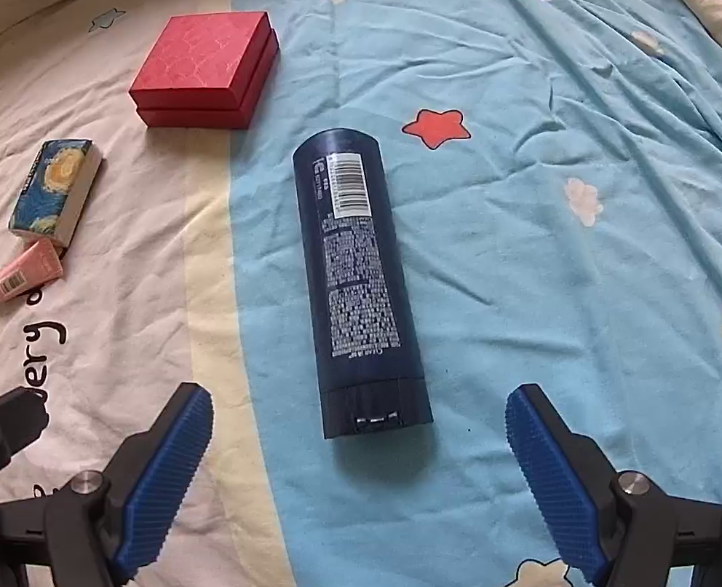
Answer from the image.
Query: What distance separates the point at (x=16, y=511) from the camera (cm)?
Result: Roughly 6.3 cm.
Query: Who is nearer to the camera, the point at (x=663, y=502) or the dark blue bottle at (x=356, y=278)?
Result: The point at (x=663, y=502).
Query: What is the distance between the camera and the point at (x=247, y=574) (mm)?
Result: Roughly 168 mm.
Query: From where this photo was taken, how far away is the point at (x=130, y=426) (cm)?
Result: Roughly 18.9 cm.
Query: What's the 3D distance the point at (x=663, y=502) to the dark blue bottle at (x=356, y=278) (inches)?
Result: Roughly 5.3 in.
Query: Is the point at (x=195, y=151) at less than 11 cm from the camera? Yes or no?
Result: No.
